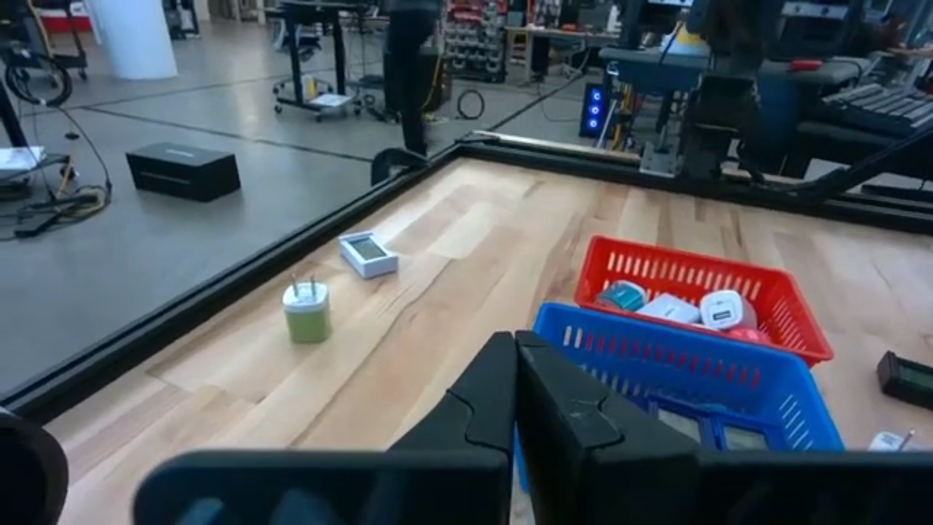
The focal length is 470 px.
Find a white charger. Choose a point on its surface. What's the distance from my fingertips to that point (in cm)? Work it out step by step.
Where the fingertips would meet: pixel (514, 349), depth ≈ 11.0 cm
White charger: pixel (726, 312), depth ≈ 34.2 cm
Ahead = object depth − fingertip depth = 34.2 − 11.0 = 23.2 cm
Right of the fingertips ≈ 17.6 cm
Down from the fingertips ≈ 1.4 cm
Straight-line distance = √(ahead² + right² + down²) = √(23.2² + 17.6² + 1.4²) = 29.2 cm
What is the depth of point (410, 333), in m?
0.362
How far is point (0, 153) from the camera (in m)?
2.596
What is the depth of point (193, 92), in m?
4.751
